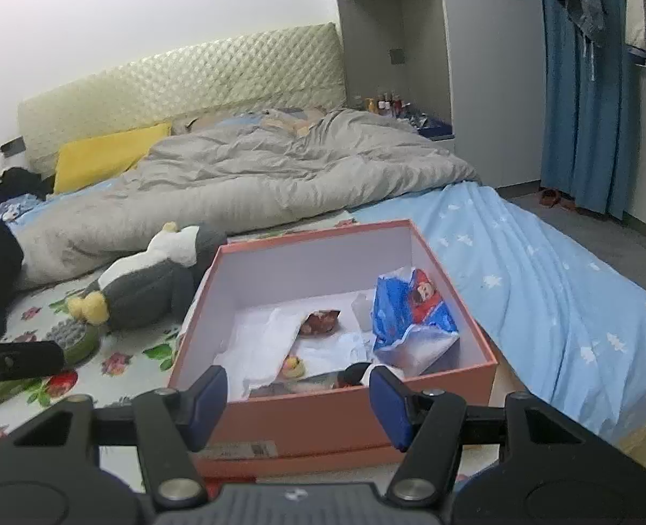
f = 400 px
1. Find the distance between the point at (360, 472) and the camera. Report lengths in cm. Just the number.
36.3
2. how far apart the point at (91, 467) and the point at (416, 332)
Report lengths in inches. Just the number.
15.9
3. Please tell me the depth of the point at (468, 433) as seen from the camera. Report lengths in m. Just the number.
0.094
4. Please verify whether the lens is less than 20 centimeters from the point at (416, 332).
nope
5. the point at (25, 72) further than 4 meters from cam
nope
